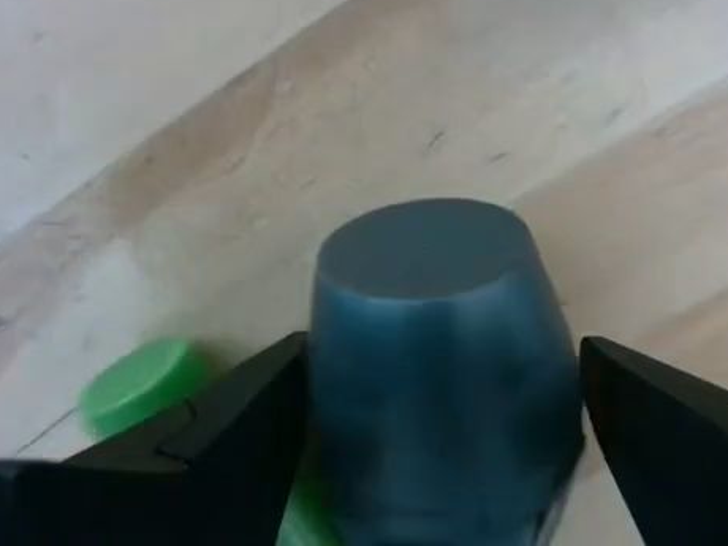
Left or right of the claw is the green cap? Left.
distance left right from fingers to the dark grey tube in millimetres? 4mm left.
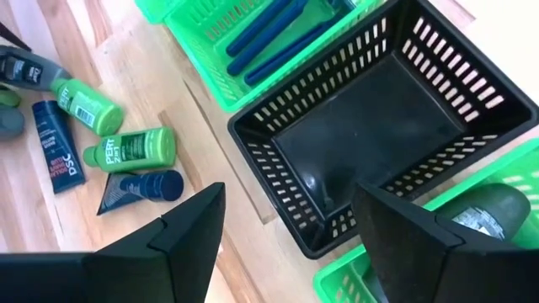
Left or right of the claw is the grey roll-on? Right.
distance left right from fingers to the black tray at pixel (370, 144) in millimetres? 72mm right.
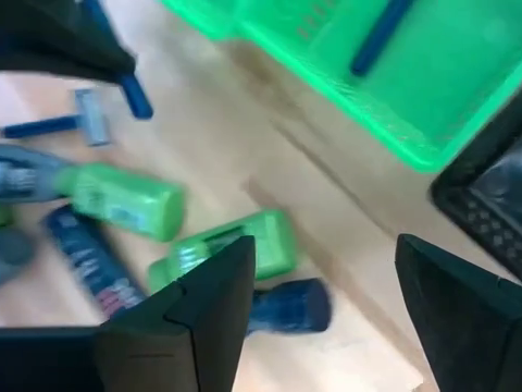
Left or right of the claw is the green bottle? Left.
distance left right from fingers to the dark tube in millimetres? 13mm left.
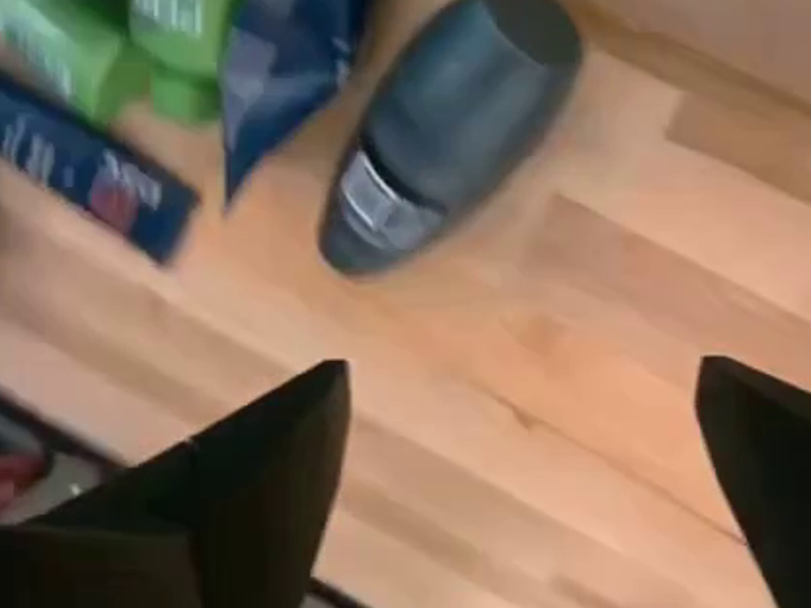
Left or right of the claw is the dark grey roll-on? Left.
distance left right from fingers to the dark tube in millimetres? 173mm left.
